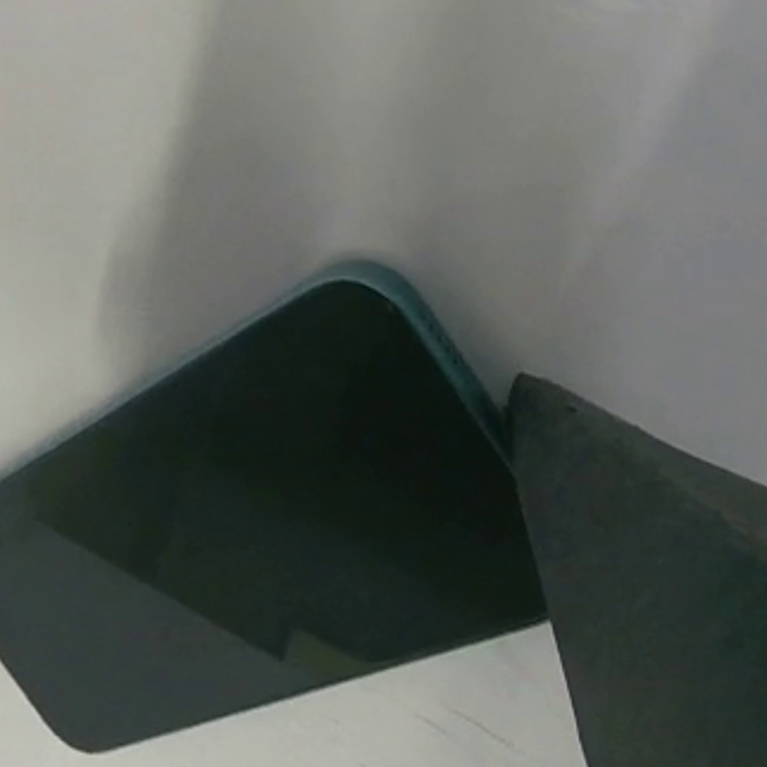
Quick one: depth of the phone at column 289, row 518? Tell me briefly. Answer: The phone at column 289, row 518 sits about 6.7 in away.
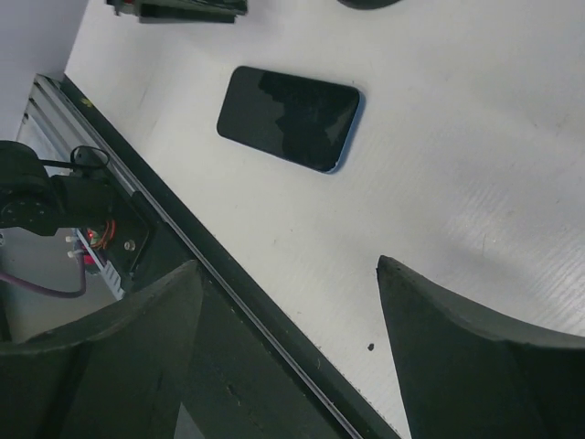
Quick one: depth of the phone at column 297, row 119? Tell me briefly. Answer: The phone at column 297, row 119 sits about 12.0 in away.
